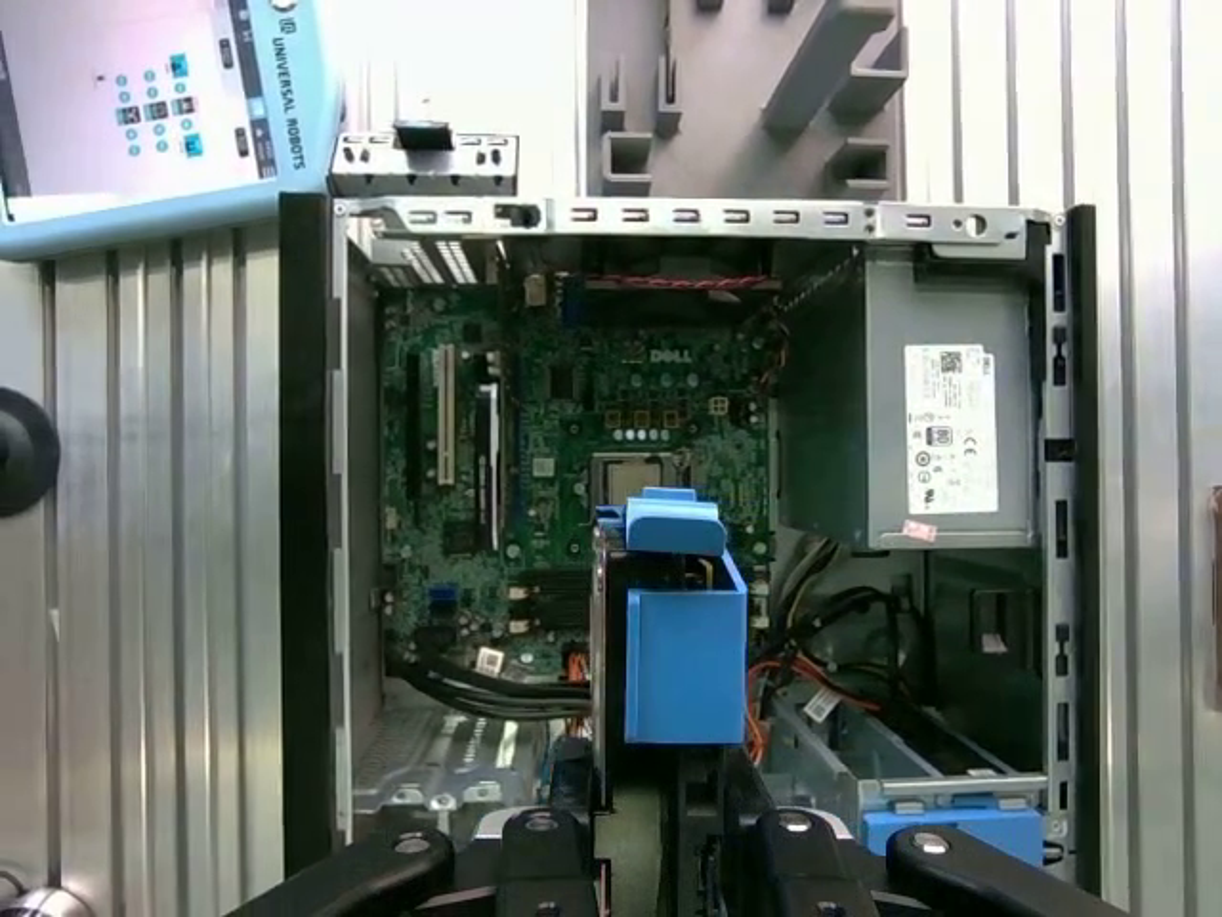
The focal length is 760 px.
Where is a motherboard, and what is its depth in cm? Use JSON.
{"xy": [558, 396], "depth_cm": 47.5}
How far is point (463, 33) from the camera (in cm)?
49.1
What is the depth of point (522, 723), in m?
0.439
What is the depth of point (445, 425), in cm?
45.7
